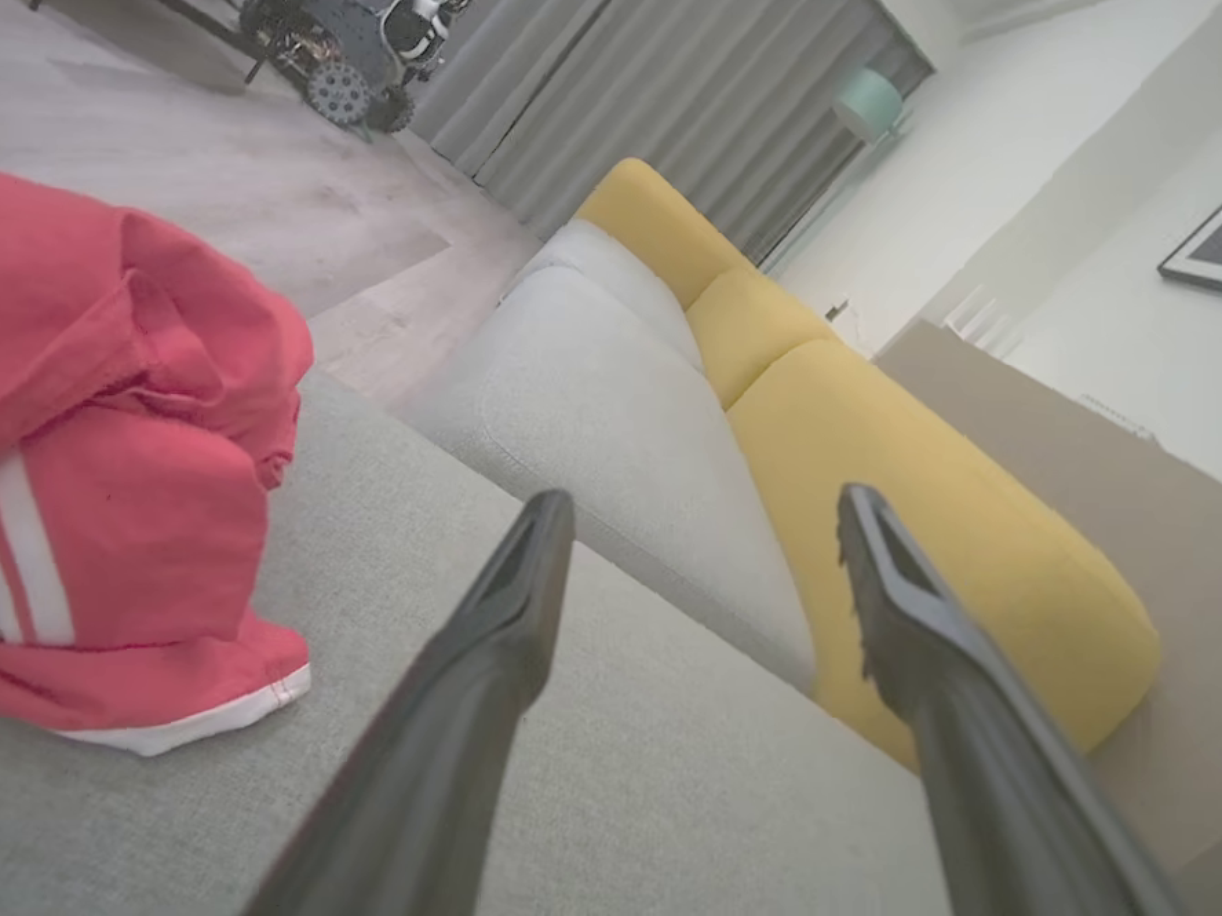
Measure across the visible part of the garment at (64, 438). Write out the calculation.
Physical size ≈ 16.8 cm
Opposite edges: (64, 192), (64, 733)
Size in pixels = 733 - 192 = 541 px
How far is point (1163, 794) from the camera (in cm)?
80.6
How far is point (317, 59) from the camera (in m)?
2.342
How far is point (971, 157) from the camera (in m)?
2.456
